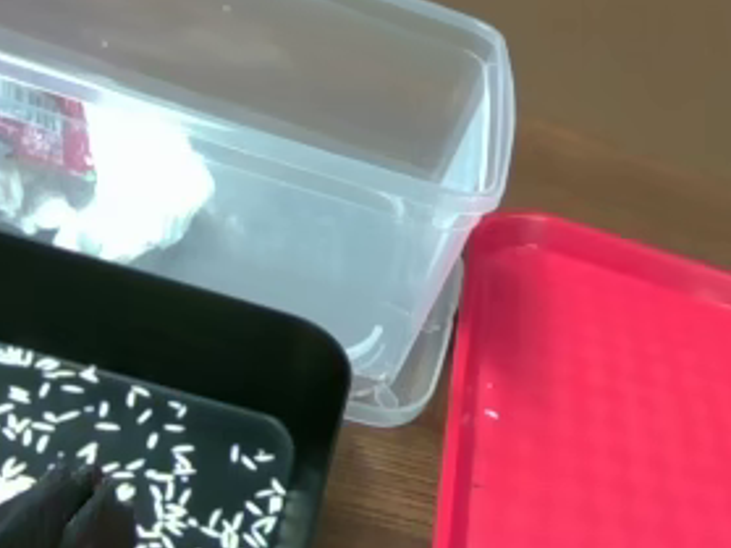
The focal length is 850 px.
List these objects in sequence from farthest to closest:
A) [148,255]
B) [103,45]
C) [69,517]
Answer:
1. [103,45]
2. [148,255]
3. [69,517]

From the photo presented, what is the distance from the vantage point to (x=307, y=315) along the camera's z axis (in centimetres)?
34.2

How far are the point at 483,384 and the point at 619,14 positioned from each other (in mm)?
319

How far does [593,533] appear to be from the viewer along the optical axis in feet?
1.042

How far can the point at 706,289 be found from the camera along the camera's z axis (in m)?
0.466

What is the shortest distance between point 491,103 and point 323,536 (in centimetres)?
18.6

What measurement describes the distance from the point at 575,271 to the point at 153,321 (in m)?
0.234

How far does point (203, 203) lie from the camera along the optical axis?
307mm

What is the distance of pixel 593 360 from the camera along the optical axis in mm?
399

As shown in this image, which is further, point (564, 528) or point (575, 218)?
point (575, 218)

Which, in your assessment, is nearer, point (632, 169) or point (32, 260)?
point (32, 260)

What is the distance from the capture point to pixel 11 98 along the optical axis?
288mm

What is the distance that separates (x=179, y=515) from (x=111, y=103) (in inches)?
5.09

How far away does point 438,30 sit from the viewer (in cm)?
41.6

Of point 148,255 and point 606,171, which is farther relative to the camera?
point 606,171

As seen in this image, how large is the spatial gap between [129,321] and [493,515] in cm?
14.5

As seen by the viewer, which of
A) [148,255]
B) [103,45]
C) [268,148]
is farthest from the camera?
[103,45]

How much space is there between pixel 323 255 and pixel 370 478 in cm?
8.2

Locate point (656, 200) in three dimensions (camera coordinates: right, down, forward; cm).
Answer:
(19.8, -4.9, 55.7)

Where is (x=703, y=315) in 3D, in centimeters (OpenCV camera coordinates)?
(18.8, 2.5, 45.4)

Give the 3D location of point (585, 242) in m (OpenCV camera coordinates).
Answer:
(0.123, -0.017, 0.464)

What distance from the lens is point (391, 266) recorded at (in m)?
0.312

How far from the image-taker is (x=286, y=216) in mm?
302
